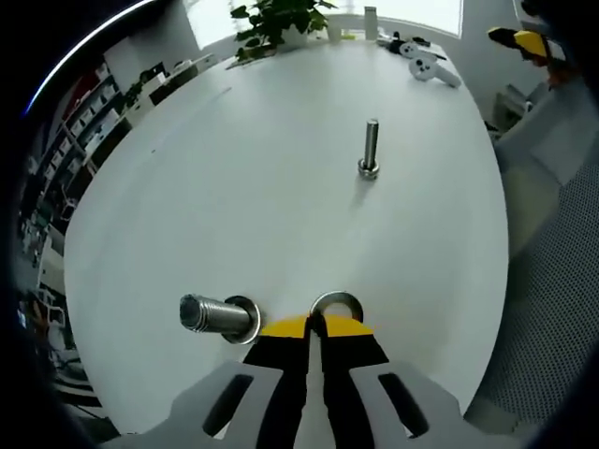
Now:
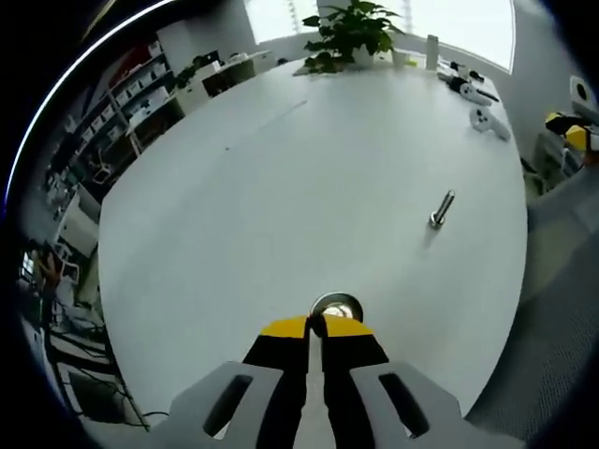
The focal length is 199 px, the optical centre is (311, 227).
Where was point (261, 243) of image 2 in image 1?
[173, 237]
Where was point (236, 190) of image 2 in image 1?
[157, 188]
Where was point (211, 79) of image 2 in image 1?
[157, 92]
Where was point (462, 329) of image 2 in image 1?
[436, 307]
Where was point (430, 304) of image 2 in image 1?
[379, 279]
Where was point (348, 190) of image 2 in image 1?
[261, 159]
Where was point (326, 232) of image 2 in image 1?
[233, 209]
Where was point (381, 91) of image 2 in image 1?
[313, 63]
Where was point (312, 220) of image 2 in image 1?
[219, 199]
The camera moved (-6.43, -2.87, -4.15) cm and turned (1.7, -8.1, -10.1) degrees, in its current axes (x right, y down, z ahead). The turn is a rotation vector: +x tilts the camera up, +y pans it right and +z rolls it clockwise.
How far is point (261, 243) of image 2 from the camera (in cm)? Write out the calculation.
Match in image 1: (173, 237)
Lens distortion: too large to triangulate
Estimated depth ≈ 24.4 cm
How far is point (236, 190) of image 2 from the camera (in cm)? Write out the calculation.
Match in image 1: (157, 188)
Lens distortion: too large to triangulate
Estimated depth ≈ 30.7 cm
